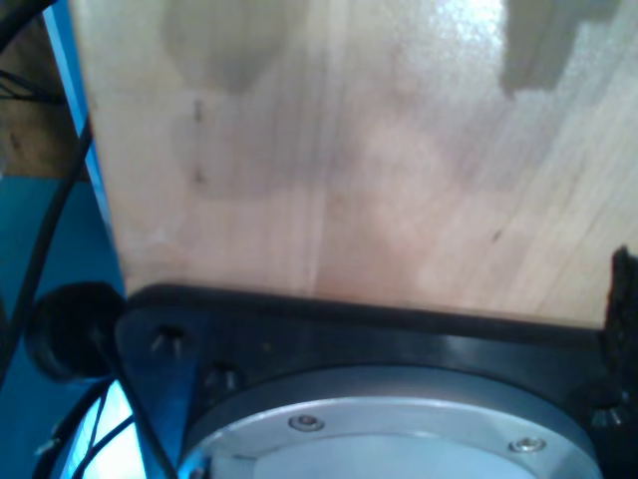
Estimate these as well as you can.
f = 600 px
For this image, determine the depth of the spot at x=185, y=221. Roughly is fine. approximately 123 millimeters
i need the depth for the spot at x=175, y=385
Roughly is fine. approximately 156 millimeters
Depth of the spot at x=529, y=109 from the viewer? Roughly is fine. approximately 101 millimeters
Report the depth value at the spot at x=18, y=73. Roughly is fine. approximately 1078 millimeters
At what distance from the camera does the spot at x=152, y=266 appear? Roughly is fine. approximately 133 millimeters
